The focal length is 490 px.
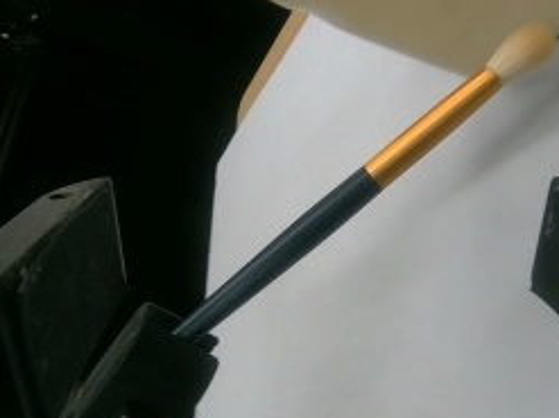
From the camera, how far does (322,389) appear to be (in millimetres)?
285

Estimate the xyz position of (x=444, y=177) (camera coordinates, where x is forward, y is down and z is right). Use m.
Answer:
(0.224, -0.015, 0.076)

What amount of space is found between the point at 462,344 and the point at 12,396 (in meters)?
0.167

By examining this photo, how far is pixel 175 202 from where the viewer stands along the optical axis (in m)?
1.362

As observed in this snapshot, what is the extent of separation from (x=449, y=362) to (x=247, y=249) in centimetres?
27.6

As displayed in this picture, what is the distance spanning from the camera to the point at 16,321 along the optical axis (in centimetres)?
6.9

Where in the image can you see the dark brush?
[347,188]

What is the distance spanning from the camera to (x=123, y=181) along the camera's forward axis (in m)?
1.324

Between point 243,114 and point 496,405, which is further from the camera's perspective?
point 243,114

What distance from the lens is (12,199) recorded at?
1156 mm

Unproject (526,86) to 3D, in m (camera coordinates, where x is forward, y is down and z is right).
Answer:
(0.190, -0.048, 0.097)

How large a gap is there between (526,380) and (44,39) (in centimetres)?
146.3

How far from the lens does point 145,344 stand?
0.420 feet

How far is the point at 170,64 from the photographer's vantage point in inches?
57.77

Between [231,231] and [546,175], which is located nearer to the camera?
[546,175]

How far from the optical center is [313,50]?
41.1cm

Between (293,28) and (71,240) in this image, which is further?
(293,28)

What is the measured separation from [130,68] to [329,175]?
1271 mm
